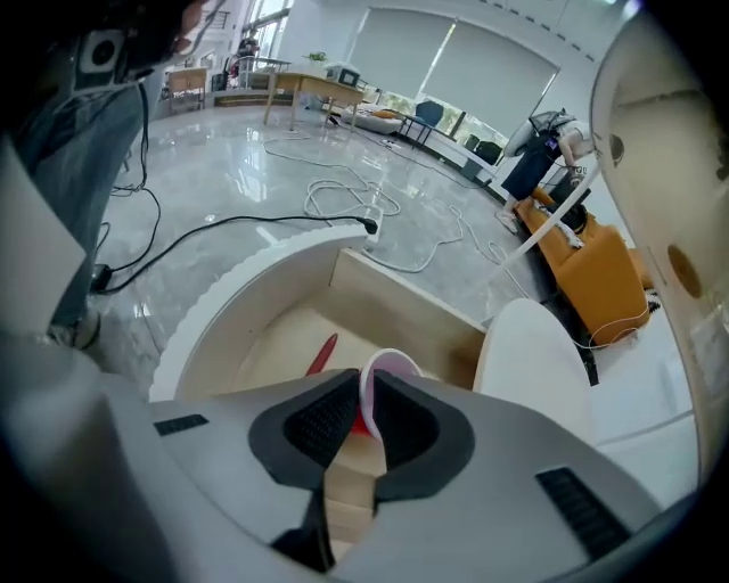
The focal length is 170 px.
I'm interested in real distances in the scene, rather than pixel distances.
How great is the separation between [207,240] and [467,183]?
2.62 meters

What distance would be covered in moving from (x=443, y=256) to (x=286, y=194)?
1.865 ft

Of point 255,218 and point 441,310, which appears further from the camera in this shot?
point 255,218

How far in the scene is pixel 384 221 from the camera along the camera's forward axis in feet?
1.88

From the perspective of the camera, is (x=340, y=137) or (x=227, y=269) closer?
(x=227, y=269)

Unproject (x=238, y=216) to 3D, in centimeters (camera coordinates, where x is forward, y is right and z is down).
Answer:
(37.3, -33.3, -17.8)

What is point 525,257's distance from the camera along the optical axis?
102.0 centimetres

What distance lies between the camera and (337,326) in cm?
21.0

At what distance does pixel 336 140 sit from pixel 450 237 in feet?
3.89

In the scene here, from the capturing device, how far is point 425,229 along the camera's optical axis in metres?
0.64

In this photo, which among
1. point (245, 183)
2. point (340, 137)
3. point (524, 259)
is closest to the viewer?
point (245, 183)

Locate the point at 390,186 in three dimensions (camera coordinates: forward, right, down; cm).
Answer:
(79.6, 11.8, -49.9)

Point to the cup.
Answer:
(392, 361)

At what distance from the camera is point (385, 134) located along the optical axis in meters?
2.21

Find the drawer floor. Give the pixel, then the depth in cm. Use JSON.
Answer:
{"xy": [286, 341], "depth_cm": 17.8}

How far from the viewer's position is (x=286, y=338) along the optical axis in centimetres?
17.9

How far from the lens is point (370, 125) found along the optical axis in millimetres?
1968

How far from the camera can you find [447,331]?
0.21m

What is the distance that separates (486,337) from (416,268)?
35.0cm
